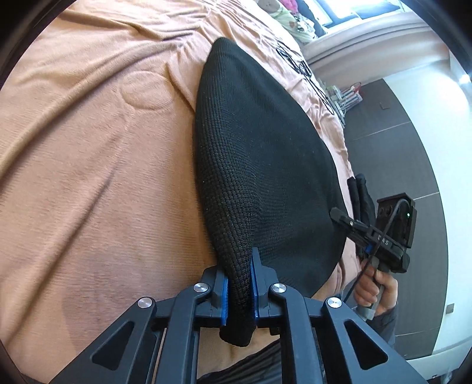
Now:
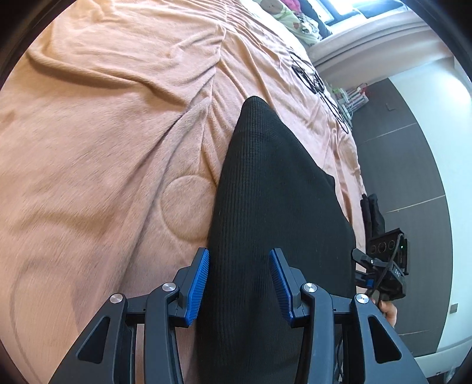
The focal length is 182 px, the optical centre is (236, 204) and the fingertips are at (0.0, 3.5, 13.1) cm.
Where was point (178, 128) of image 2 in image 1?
[150, 46]
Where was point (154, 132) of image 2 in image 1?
[130, 45]
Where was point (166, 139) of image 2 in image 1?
[139, 49]
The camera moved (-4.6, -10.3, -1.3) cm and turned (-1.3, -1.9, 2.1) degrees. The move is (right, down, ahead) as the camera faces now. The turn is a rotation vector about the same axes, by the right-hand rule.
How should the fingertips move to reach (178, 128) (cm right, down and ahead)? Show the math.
In image 1: (150, 46)
Lens distortion: too large to triangulate
Depth ≈ 12.9 cm
Right of the camera ≈ -4.6 cm
Down from the camera ≈ -6.0 cm
From the fingertips = (right, down, depth) - fingertips = (-4.6, -6.0, 12.9) - (0.0, 3.5, 13.1) = (-4.6, -9.5, -0.2) cm
Is that point where the fingertips would close? no
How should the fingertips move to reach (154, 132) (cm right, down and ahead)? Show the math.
In image 1: (130, 45)
Lens distortion: too large to triangulate
Depth ≈ 11.7 cm
Right of the camera ≈ -6.1 cm
Down from the camera ≈ -5.3 cm
From the fingertips = (right, down, depth) - fingertips = (-6.1, -5.3, 11.7) - (0.0, 3.5, 13.1) = (-6.1, -8.8, -1.4) cm
Is that point where the fingertips would close? no
